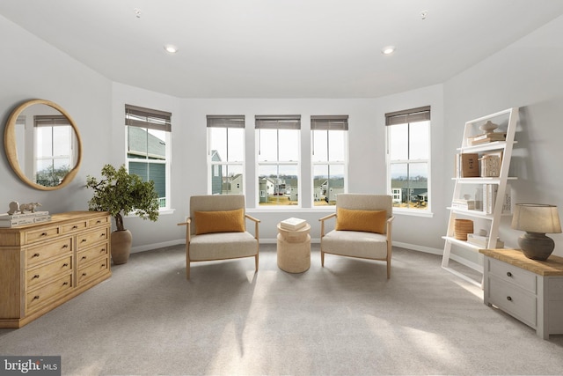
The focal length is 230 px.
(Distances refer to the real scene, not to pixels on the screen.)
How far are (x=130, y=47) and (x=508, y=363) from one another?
4444mm

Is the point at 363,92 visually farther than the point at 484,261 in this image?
Yes

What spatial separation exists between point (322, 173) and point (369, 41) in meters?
2.34

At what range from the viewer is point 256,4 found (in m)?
2.04

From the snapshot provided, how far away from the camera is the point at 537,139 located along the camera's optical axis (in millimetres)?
2395

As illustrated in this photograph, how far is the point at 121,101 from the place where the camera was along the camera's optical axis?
371 cm

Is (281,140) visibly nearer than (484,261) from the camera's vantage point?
No

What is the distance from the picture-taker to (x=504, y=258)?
202cm

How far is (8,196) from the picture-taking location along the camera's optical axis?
234 centimetres

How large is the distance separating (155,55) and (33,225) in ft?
7.31

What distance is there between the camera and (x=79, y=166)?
9.95ft

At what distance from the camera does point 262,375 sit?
1407mm

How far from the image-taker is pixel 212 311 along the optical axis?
2.12 meters

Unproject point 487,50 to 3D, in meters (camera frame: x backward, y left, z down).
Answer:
(-2.77, -2.48, -1.65)

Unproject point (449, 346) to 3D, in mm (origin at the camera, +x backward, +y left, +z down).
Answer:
(-1649, -1205, 1133)

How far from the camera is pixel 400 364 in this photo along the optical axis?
1.49 metres

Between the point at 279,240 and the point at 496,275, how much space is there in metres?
2.23

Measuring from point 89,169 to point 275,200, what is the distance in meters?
2.93

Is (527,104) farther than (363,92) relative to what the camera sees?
No

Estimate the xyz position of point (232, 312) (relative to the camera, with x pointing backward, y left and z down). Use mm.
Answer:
(-2102, 445, 1131)

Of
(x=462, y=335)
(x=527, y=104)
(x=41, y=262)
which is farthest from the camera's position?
(x=527, y=104)

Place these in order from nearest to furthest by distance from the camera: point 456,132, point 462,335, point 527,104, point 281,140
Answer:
point 462,335 < point 527,104 < point 456,132 < point 281,140

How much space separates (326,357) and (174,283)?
1925 mm
